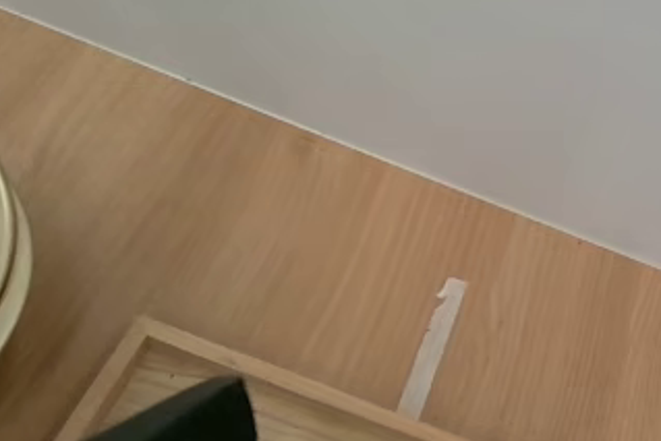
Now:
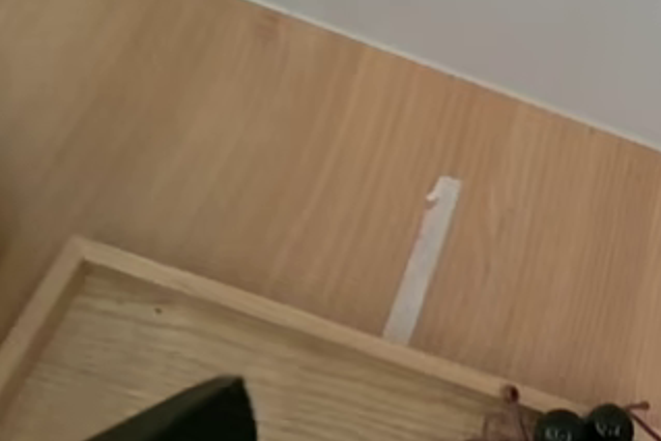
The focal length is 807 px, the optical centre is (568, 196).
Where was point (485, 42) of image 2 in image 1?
[491, 164]
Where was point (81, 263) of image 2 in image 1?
[145, 339]
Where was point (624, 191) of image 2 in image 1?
[607, 295]
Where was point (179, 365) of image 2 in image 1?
hidden
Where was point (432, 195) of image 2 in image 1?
[441, 293]
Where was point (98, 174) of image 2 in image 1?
[157, 267]
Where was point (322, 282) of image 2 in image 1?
[344, 365]
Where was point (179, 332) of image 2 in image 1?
hidden
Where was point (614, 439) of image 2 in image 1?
out of view
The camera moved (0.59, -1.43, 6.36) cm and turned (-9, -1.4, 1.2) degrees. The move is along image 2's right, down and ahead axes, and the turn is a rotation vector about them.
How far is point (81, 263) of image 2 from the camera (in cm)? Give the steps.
In image 1: (145, 339)
Lens distortion: small
Without the rotation = (145, 339) rotated by (9, 1.4, -1.2) degrees = (178, 218)
Disparity in x = 178 - 81 = 97 px
Pixels from centre = 178 - 568 = -390 px
Depth = (focal length × move right - pixels from centre × move ahead) / disparity = (807 × 0.59 - (-390) × 6.36) / 97 = (476.13 - (-2480.4)) / 97 = 2956.53 / 97 = 30.5 cm
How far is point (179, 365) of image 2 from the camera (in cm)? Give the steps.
In image 1: hidden, so can't triangulate
Depth by eye ≈ 31.3 cm
